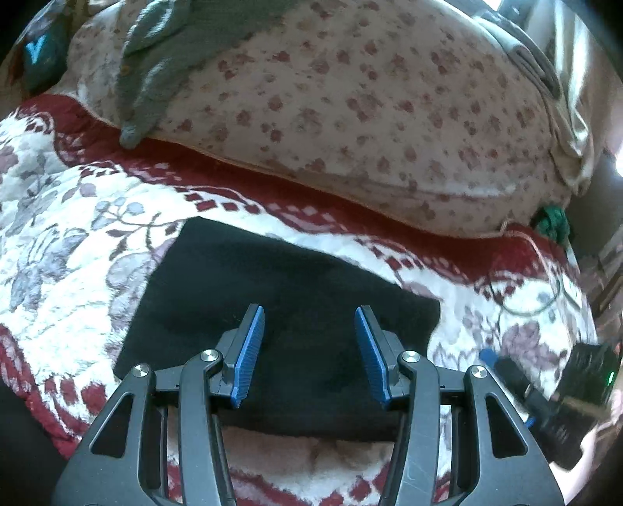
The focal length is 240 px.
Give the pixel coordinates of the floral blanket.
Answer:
[70,234]

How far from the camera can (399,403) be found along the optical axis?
2.49 inches

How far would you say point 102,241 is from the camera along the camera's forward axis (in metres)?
0.200

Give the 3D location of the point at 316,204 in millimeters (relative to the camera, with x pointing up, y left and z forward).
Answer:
(83, -13, 389)

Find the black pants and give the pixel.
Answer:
[273,308]

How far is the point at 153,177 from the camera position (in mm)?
306

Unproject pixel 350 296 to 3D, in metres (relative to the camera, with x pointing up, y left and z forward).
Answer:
(-0.032, -0.033, 0.183)

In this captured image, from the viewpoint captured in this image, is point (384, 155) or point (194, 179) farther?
point (384, 155)

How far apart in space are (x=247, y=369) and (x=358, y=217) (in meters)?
0.358

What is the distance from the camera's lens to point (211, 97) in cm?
34.4

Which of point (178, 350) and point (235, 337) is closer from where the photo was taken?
point (235, 337)

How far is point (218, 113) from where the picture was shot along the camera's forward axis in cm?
35.7

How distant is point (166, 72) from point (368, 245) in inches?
18.53

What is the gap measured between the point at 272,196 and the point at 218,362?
318mm

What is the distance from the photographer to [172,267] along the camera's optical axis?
0.163 meters

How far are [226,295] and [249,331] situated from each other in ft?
0.234

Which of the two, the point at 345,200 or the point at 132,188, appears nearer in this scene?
the point at 132,188

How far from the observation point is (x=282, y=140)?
0.382m

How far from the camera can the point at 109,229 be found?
21.4 centimetres
